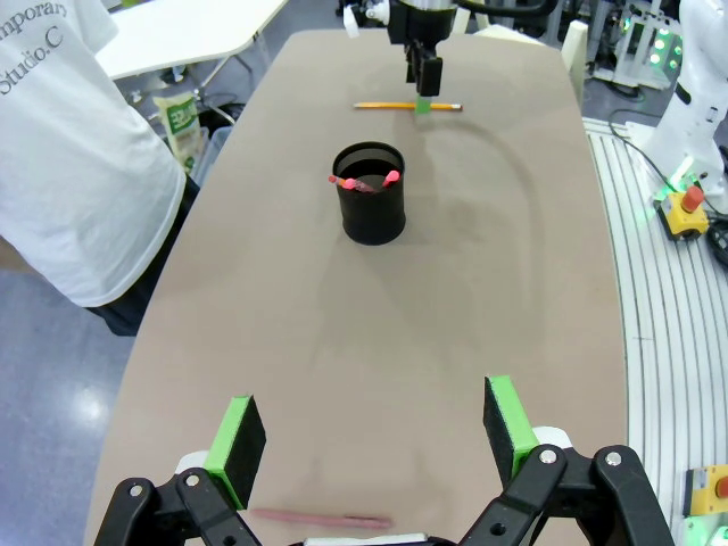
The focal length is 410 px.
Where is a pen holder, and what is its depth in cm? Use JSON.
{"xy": [371, 208], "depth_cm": 45.6}
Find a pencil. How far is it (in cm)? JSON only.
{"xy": [406, 106], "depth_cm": 64.7}
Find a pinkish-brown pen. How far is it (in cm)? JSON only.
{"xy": [321, 521], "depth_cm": 36.3}
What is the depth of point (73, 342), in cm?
153.1
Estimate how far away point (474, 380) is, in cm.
42.6
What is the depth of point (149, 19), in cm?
104.7
